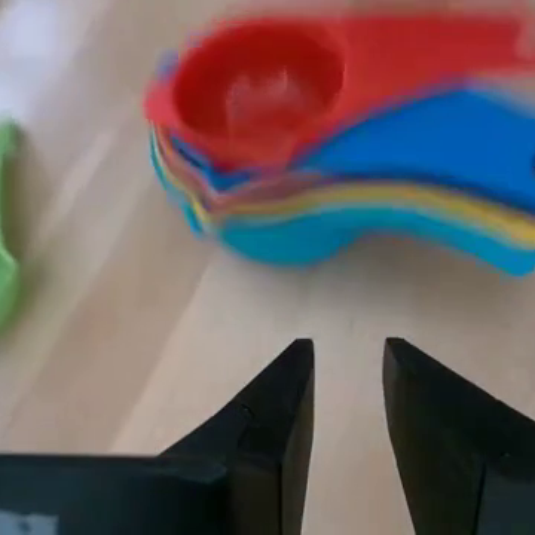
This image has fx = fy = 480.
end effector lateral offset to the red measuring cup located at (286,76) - 1.6 cm left
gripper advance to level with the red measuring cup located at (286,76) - 9.9 cm
